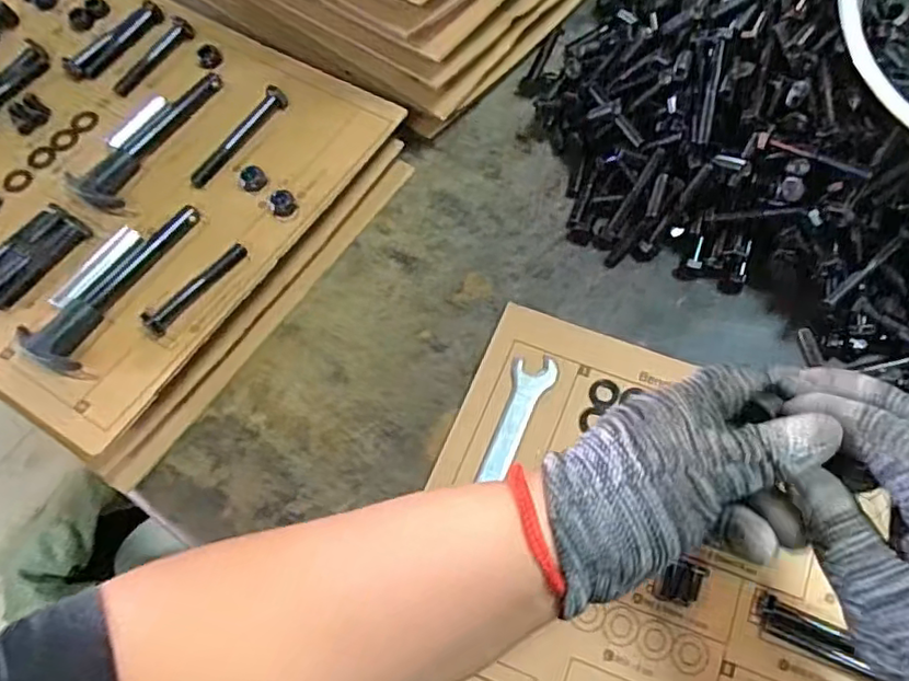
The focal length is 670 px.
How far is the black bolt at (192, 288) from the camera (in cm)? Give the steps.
Opposite edges: (146, 330), (248, 252)
Actual size ≈ 7.9 cm
Apparent size = √((248 - 146)² + (330 - 252)²) = 128 px
Distance from the camera = focal length × actual size / apparent size = 670 × 7.9 / 128 = 41.4 cm
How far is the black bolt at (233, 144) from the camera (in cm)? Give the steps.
Opposite edges: (190, 184), (283, 92)
Actual size ≈ 9.1 cm
Apparent size = √((283 - 190)² + (184 - 92)²) = 131 px
Distance from the camera = focal length × actual size / apparent size = 670 × 9.1 / 131 = 46.5 cm
